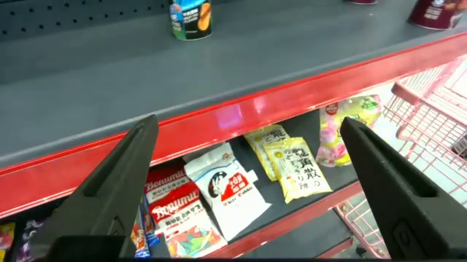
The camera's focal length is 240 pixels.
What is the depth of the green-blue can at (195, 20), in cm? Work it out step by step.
Physical span: about 6.1 cm
Edges: (170, 20), (211, 20)
Span in pixels = 211 - 170 = 41 px
Depth = focal length * physical span / span in pixels = 240 * 6.1 / 41 = 35.7 cm
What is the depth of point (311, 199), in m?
0.63
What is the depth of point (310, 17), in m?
0.41
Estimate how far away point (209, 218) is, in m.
0.57
